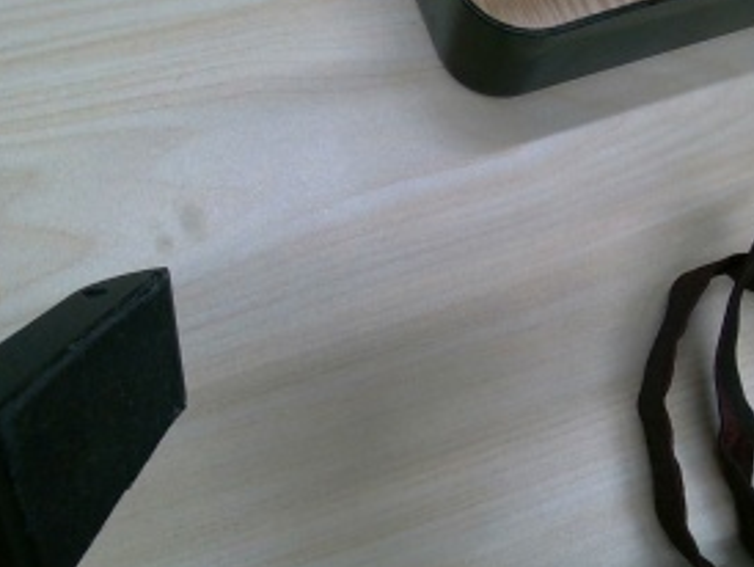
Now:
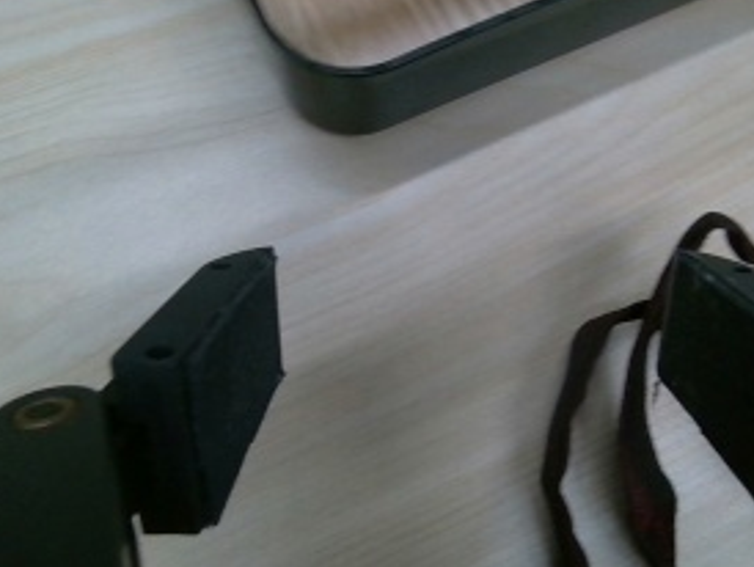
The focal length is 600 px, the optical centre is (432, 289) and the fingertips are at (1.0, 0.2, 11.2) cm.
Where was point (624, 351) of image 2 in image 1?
[716, 301]
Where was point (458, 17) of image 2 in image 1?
[594, 4]
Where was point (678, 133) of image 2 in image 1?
out of view
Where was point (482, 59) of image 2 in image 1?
[609, 44]
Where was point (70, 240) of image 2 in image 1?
[252, 158]
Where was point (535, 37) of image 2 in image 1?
[656, 29]
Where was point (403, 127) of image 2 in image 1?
[535, 95]
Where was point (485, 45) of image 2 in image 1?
[613, 31]
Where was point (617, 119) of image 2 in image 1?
[718, 108]
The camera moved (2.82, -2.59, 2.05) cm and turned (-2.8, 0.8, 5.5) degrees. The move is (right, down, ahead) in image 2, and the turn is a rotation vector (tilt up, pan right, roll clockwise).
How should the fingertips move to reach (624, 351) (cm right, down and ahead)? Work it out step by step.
In image 1: (716, 301)
Lens distortion: small
With the camera's turn undone = (716, 301) rotated by (2.8, -0.8, -5.5) degrees = (705, 245)
Shift in y = 245 − 351 = -106 px
Pixels from centre = 245 − 289 = -44 px
Depth = (focal length × move down − pixels from centre × move ahead) / shift = (600 × (-2.59) − (-44) × 2.05) / (-106) = (-1554 − (-90.2)) / (-106) = -1463.8 / (-106) = 13.8 cm
Right of the camera = (x − centre x) × depth / focal length = (624 − 432) × 13.8 / 600 = 4.4 cm
Down from the camera = (y − centre y) × depth / focal length = (351 − 289) × 13.8 / 600 = 1.4 cm
Offset = (right, down, depth) − fingertips = (4.4, 1.4, 13.8) − (1.0, 0.2, 11.2) = (3.4, 1.2, 2.6) cm
Would the fingertips close on that exact spot? no
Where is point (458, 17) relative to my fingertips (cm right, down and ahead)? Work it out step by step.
In image 1: (594, 4)
Lens distortion: small
With the camera's turn undone = (594, 4) rotated by (2.8, -0.8, -5.5) degrees = (559, -46)
Shift in x = 559 − 458 = 101 px
Pixels from centre = 559 − 432 = 127 px
Depth = (focal length × move right − pixels from centre × move ahead) / shift = (600 × 2.82 − 127 × 2.05) / 101 = (1692 − 260.35) / 101 = 1431.65 / 101 = 14.2 cm
Right of the camera = (x − centre x) × depth / focal length = (458 − 432) × 14.2 / 600 = 0.6 cm
Down from the camera = (y − centre y) × depth / focal length = (17 − 289) × 14.2 / 600 = -6.4 cm
Offset = (right, down, depth) − fingertips = (0.6, -6.4, 14.2) − (1.0, 0.2, 11.2) = (-0.4, -6.6, 3.0) cm
Would the fingertips close on that exact spot? no
